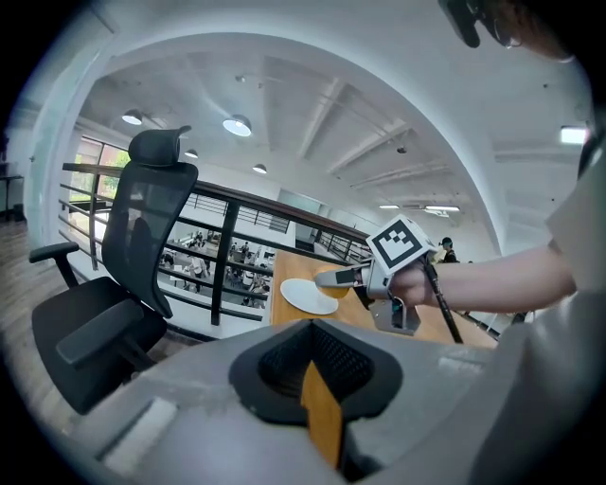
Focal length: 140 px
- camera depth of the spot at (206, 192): 653 millimetres
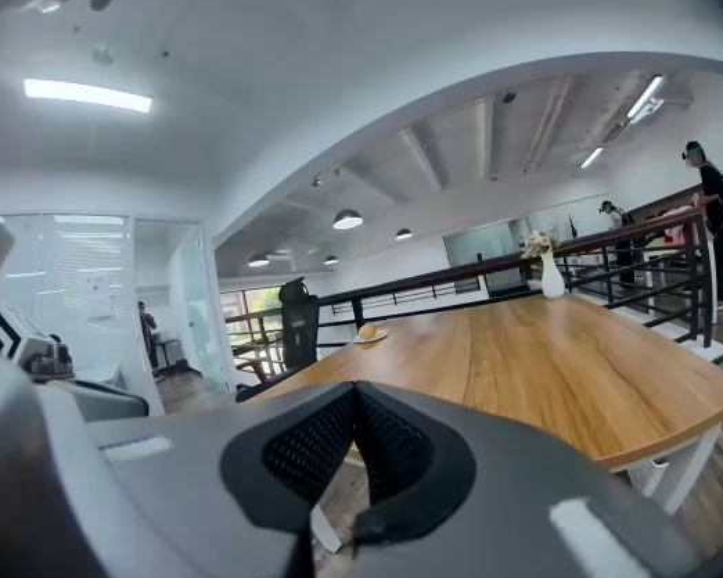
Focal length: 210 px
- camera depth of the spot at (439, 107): 1191 millimetres
